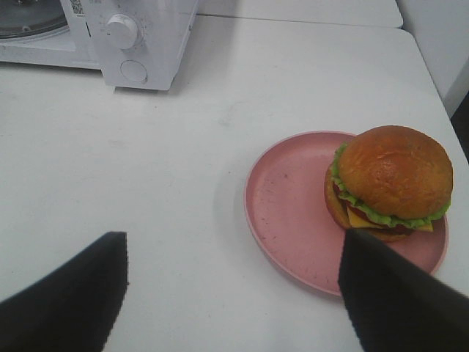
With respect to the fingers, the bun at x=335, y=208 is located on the right.
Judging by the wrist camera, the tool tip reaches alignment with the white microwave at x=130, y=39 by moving up.
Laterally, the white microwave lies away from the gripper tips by twelve centimetres left.
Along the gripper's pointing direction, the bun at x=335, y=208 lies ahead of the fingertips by twenty-four centimetres.
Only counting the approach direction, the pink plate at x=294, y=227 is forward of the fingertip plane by twenty-four centimetres.
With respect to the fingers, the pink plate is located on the right.
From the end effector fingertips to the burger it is twenty-six centimetres.
